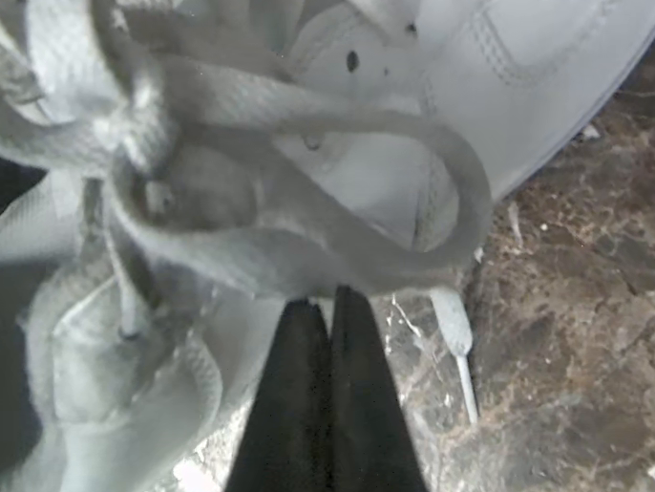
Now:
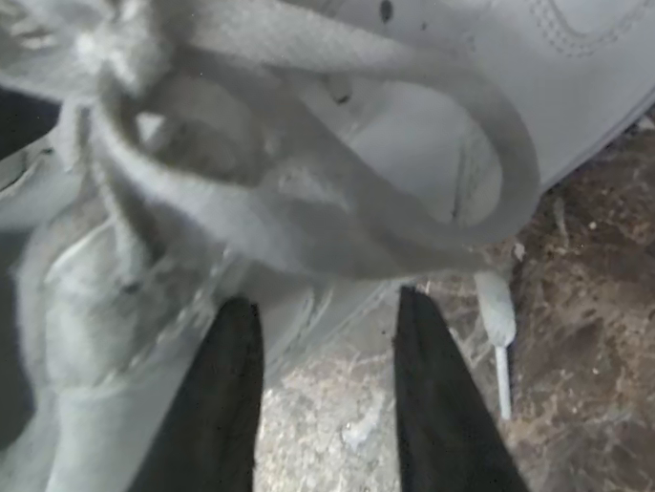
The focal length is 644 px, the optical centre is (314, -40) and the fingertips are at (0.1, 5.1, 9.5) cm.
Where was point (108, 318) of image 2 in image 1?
[112, 363]
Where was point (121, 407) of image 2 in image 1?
[125, 437]
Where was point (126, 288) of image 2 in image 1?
[128, 337]
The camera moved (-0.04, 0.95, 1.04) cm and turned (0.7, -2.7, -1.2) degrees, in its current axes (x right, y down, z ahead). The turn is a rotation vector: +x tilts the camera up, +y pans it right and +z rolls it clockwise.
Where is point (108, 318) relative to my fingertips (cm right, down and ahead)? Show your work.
Same point in image 1: (112, 363)
Lens distortion: small, but non-square pixels can throw off triangulation
Depth ≈ 8.4 cm
Right of the camera ≈ -2.7 cm
Down from the camera ≈ 4.4 cm
Offset = (right, down, depth) - fingertips = (-2.7, 4.4, 8.4) - (0.1, 5.1, 9.5) = (-2.8, -0.7, -1.1) cm
Between the fingers? maybe
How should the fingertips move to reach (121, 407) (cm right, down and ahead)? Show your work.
Same point in image 1: (125, 437)
Lens distortion: small, but non-square pixels can throw off triangulation
Depth ≈ 8.8 cm
Right of the camera ≈ -2.6 cm
Down from the camera ≈ 5.7 cm
Offset = (right, down, depth) - fingertips = (-2.6, 5.7, 8.8) - (0.1, 5.1, 9.5) = (-2.7, 0.6, -0.7) cm
Between the fingers? maybe
